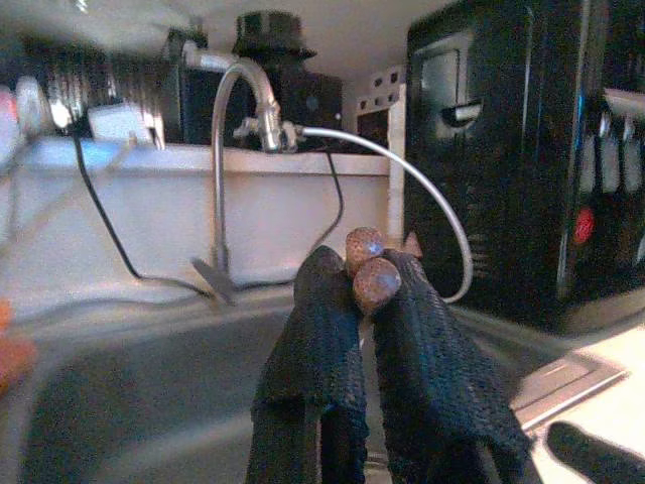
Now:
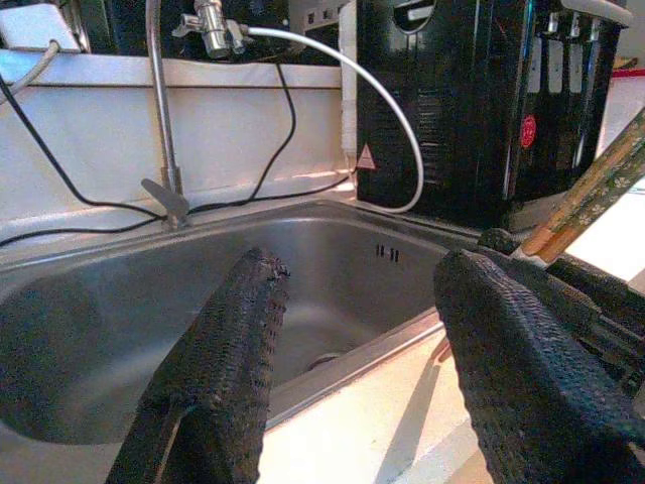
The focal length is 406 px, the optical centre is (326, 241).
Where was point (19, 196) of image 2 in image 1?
[82, 268]
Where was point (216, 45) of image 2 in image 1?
[271, 145]
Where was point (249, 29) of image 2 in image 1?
[303, 130]
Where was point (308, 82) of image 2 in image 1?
[357, 169]
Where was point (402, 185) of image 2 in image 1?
[450, 275]
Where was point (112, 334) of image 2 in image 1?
[146, 411]
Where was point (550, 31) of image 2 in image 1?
[602, 131]
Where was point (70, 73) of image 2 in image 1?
[142, 160]
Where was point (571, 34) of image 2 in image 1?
[625, 133]
